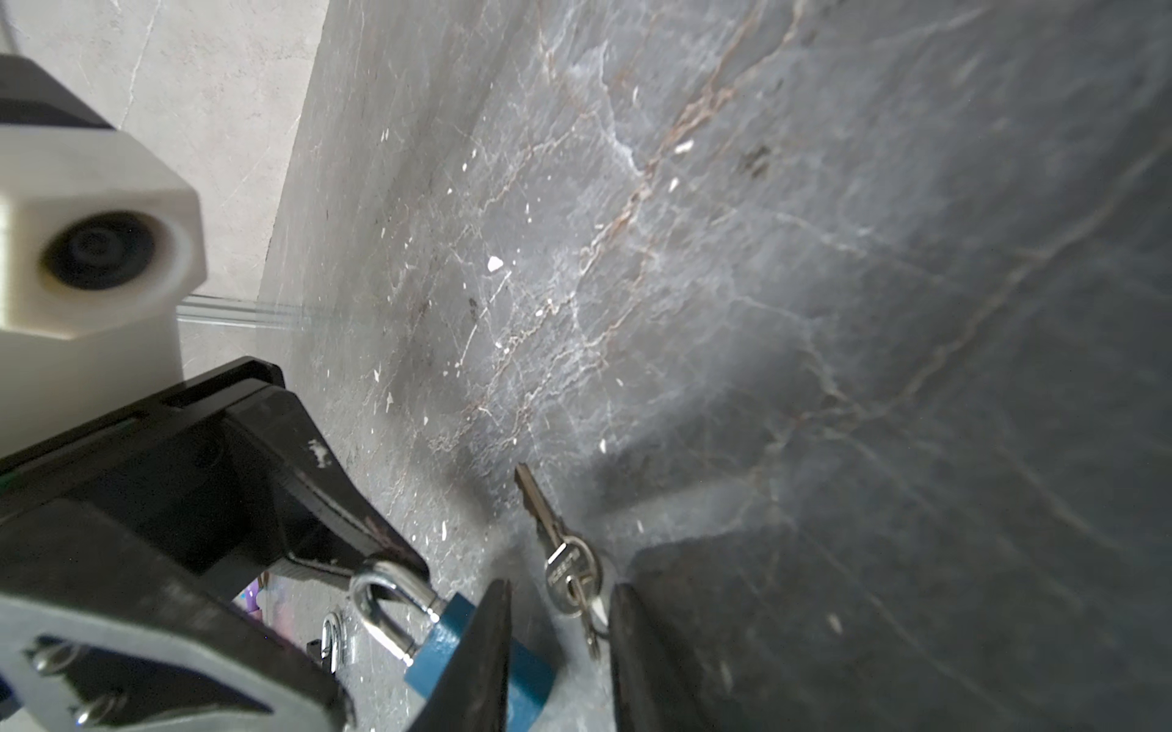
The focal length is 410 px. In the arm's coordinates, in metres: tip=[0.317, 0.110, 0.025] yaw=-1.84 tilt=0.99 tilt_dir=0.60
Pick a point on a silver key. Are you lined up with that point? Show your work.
Silver key: at (557, 545)
Spot straight below the gripper: (598, 583)
Gap right in the picture ≈ -0.015 m
Gap up in the picture ≈ 0.006 m
Picture right, in the arm's axes = (cos(yaw), sin(yaw)) = (cos(-1.84), sin(-1.84)) = (-0.266, -0.964)
Picture up, in the arm's axes = (-sin(yaw), cos(yaw)) = (0.964, -0.266)
Move = gap right × picture right + gap up × picture up = -0.015 × (-0.266, -0.964) + 0.006 × (0.964, -0.266) = (0.010, 0.013) m
New position = tip + move = (0.317, 0.110) + (0.010, 0.013) = (0.327, 0.123) m
Distance to move = √(0.010² + 0.013²) = 0.016 m
Lined up (within 0.02 m)? 0.016 < 0.02, so yes
